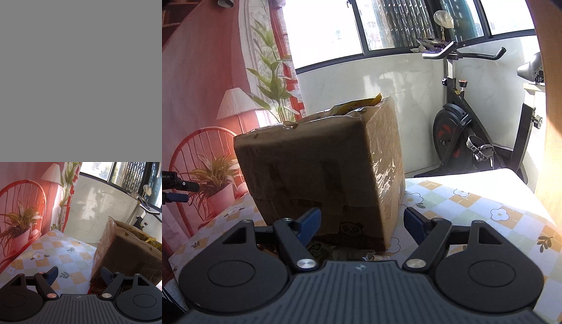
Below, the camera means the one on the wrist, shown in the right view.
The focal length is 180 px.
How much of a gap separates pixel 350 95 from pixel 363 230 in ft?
3.901

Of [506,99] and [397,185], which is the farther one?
[506,99]

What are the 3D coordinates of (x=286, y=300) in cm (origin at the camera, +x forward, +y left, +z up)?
(3.8, 2.0, -3.7)

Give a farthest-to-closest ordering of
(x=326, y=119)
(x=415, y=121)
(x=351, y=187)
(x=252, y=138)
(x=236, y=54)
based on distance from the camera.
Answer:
(x=415, y=121), (x=236, y=54), (x=252, y=138), (x=351, y=187), (x=326, y=119)

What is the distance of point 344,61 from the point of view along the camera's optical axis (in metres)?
1.287

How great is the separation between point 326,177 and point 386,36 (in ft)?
5.119

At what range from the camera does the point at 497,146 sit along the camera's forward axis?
0.759m

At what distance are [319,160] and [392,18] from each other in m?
1.701

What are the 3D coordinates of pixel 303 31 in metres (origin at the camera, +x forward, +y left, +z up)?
(1.173, 0.464, 1.081)

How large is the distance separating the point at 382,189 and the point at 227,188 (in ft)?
2.200

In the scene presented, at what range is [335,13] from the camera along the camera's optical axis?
1.154m

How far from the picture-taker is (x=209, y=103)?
0.517 meters

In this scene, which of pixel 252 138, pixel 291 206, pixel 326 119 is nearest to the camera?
pixel 326 119

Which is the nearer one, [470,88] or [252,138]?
[252,138]

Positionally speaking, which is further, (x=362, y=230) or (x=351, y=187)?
(x=362, y=230)

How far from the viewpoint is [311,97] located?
124.0cm

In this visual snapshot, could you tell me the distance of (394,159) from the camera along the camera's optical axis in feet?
1.062

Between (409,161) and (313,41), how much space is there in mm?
1292

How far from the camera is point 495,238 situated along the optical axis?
62 millimetres

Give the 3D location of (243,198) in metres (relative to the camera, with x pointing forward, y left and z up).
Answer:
(0.593, 0.441, -0.129)

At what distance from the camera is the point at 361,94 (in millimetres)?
1307

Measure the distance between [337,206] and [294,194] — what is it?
0.082 meters

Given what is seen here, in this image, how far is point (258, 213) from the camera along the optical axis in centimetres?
47.8
